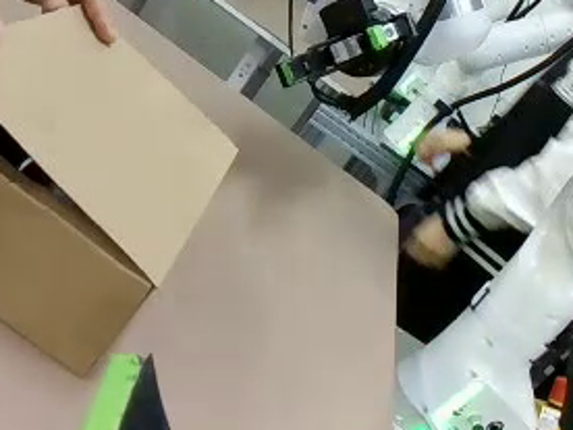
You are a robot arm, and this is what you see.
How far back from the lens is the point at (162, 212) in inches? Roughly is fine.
18

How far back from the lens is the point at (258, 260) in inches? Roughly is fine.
27

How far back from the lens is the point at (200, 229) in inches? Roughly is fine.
26

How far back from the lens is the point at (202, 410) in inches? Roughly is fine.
19

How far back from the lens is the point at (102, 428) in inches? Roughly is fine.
5

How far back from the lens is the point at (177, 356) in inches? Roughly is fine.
20

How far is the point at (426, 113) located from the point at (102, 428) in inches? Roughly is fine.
78

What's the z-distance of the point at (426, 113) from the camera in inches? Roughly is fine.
80

